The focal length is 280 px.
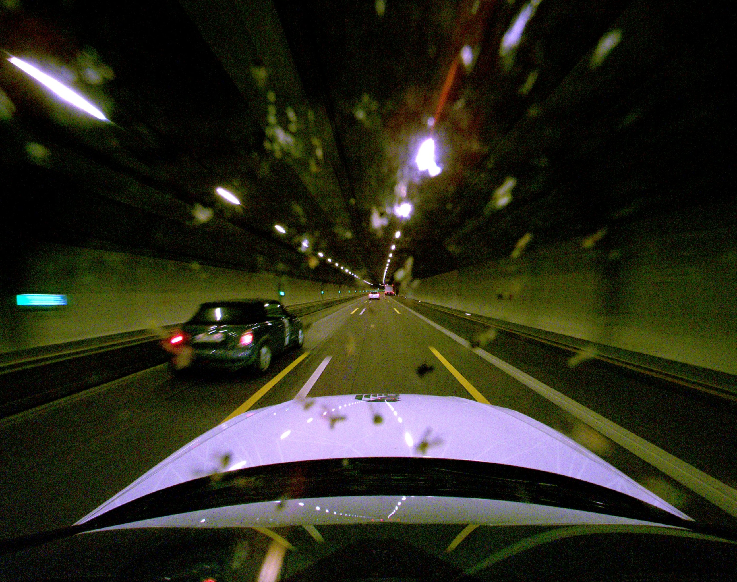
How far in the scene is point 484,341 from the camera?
8017mm

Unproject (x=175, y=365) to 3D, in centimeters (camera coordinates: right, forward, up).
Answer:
(-262, 364, -100)

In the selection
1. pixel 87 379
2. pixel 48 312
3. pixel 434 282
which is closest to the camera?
pixel 87 379

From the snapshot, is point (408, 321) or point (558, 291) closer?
point (558, 291)

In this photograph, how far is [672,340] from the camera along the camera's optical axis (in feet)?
18.0

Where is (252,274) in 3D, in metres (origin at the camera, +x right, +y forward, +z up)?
(-9.21, 20.94, 1.10)

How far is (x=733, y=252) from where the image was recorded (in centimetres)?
471

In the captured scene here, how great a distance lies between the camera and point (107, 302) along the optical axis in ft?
32.4

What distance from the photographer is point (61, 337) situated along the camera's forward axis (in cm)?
827

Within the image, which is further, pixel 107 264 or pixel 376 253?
pixel 376 253

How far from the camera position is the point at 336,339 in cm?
863

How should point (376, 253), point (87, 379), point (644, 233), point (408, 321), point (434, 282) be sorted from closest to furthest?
1. point (87, 379)
2. point (644, 233)
3. point (408, 321)
4. point (376, 253)
5. point (434, 282)

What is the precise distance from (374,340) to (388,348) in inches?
45.9

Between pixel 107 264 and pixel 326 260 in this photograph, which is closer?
pixel 107 264

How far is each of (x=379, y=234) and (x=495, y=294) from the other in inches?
320

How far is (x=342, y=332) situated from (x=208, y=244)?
977 cm

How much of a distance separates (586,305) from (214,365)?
9315 millimetres

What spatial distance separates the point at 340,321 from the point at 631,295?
429 inches

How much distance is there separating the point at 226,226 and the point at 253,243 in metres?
4.23

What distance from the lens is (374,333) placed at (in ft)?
32.3

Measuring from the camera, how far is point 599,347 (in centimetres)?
664

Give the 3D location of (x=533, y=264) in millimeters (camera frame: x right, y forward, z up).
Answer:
(6178, 10652, 942)

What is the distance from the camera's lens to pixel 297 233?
55.1ft
